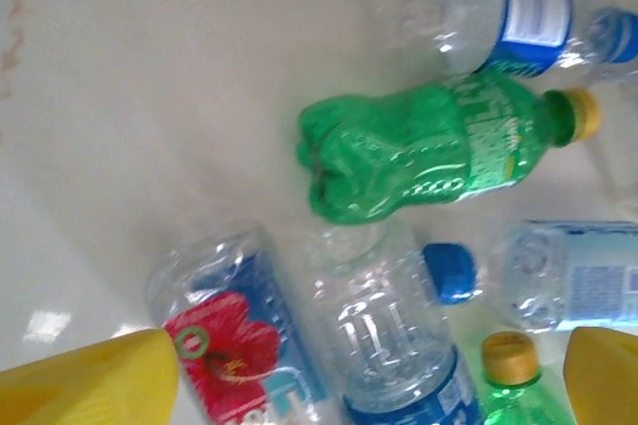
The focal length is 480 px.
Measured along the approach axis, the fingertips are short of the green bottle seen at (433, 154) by 13 cm.
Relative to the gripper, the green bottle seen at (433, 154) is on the right.
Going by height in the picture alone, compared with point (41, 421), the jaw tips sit higher.
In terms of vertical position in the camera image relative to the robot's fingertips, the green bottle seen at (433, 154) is further up.
